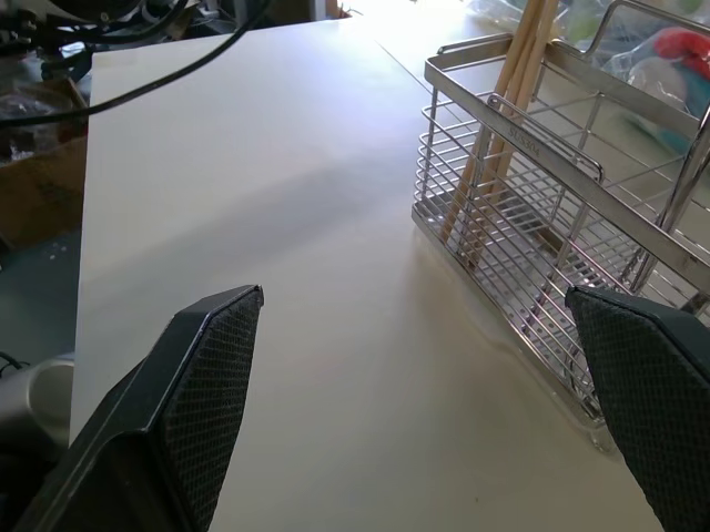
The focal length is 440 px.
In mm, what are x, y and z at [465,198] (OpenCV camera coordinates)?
(78, -45, 294)

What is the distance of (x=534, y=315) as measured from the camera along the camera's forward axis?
25.6 cm

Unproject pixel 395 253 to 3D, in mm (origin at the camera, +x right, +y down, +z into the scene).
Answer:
(37, -10, 346)

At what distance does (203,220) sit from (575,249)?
0.946 feet

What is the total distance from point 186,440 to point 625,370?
2.99 inches

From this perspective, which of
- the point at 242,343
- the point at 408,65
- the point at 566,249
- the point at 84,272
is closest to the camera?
the point at 242,343

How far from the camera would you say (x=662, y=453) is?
0.227 feet

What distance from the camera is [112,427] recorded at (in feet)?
0.186

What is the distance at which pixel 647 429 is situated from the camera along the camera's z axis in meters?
0.073

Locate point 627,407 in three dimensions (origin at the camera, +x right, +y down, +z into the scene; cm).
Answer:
(5.1, 2.6, 7.9)

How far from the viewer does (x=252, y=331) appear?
0.096 meters

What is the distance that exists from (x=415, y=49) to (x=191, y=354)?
0.638 meters

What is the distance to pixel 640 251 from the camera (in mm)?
182

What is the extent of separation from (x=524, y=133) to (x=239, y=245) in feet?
0.747

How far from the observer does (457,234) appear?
34.3 centimetres

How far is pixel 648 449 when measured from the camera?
0.073m

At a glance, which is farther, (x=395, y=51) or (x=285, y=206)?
(x=395, y=51)

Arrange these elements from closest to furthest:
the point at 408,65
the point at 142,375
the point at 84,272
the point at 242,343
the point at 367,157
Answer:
the point at 142,375, the point at 242,343, the point at 84,272, the point at 367,157, the point at 408,65

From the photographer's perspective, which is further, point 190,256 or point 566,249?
point 190,256

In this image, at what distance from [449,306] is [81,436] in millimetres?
274

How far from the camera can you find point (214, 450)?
7.1 cm

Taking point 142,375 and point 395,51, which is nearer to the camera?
point 142,375

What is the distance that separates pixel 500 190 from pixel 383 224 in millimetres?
108
